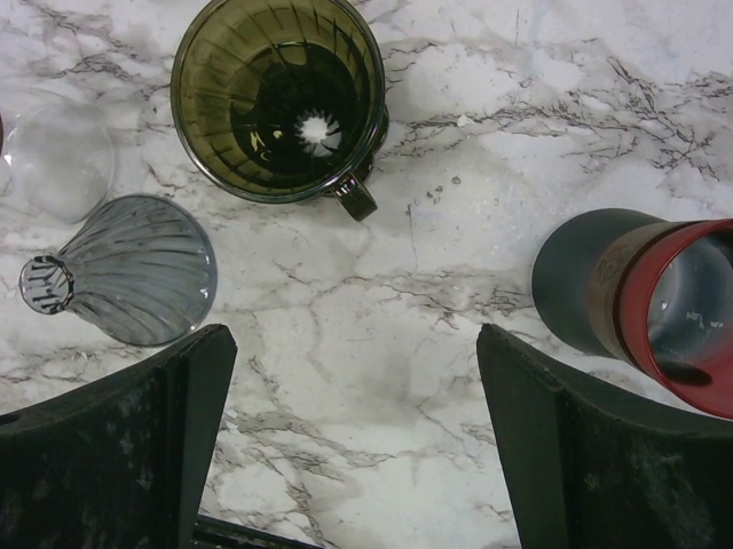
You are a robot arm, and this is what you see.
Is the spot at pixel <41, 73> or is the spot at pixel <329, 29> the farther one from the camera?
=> Out of the spot at pixel <41, 73> and the spot at pixel <329, 29>, the one further from the camera is the spot at pixel <41, 73>.
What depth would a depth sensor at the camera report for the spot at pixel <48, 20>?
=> The scene depth at the spot at pixel <48, 20> is 0.308 meters.
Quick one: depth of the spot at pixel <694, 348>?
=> The spot at pixel <694, 348> sits 0.212 meters from the camera.
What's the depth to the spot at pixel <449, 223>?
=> Relative to the camera, the spot at pixel <449, 223> sits at a depth of 0.290 meters.
